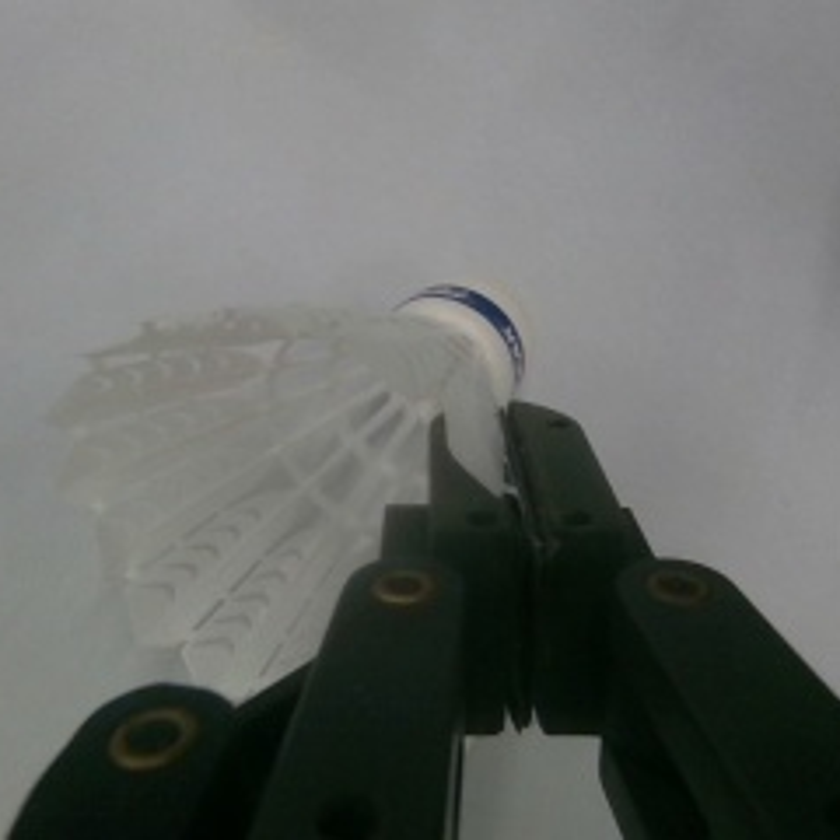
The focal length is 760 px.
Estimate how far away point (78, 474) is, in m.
0.119
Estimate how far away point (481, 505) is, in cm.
8.8
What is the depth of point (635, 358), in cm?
17.5
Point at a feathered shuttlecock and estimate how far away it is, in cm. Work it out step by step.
Position in the image: (246, 418)
Opposite edges: (101, 556), (523, 350)
Size in pixels = √((523 − 101)² + (556 − 350)²) = 470 px
Actual size ≈ 7.6 cm
Distance = focal length × actual size ÷ size in pixels = 760 × 7.6 ÷ 470 = 12.3 cm
